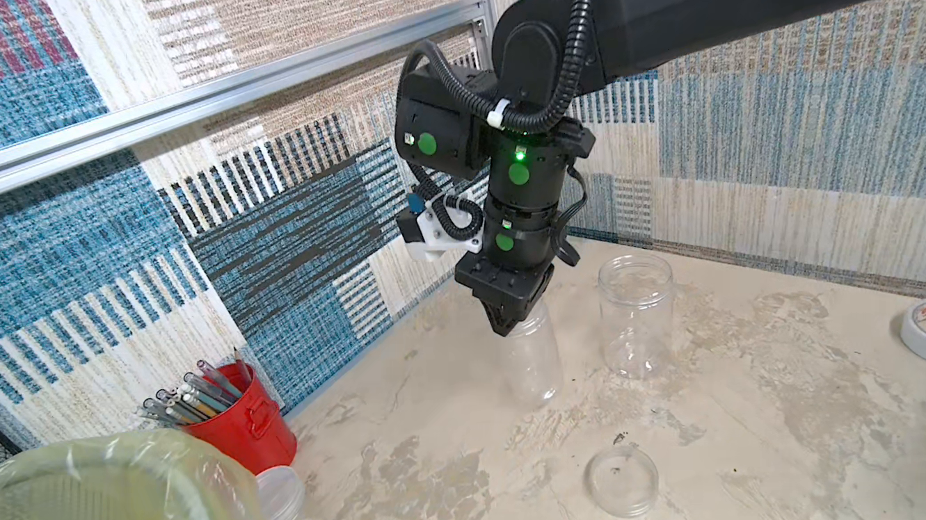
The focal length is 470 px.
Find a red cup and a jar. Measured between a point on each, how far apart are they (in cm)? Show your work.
Red cup: pixel (248, 432), depth: about 53.5 cm
Jar: pixel (531, 356), depth: about 52.8 cm
Difference across the image: about 33.2 cm
Depth difference = 53.5 - 52.8 = 0.7 cm
Total distance = sqrt(difference across the image^2 + depth difference^2) = sqrt(33.2^2 + 0.7^2) = 33.2 cm
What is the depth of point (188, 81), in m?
0.514
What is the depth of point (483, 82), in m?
0.344
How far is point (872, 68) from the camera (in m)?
0.534
